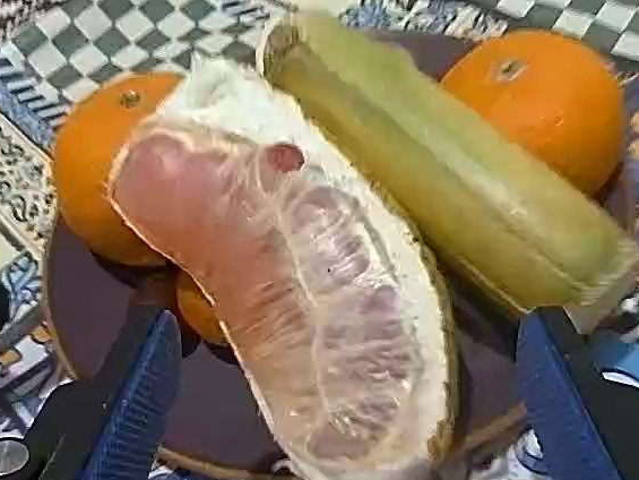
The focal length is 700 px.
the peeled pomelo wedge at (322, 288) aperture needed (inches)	1.9
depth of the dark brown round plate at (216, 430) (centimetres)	17.2
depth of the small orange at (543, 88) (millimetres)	191
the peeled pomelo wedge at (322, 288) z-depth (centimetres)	15.1
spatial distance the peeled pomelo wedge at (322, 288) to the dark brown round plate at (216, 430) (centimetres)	5.6
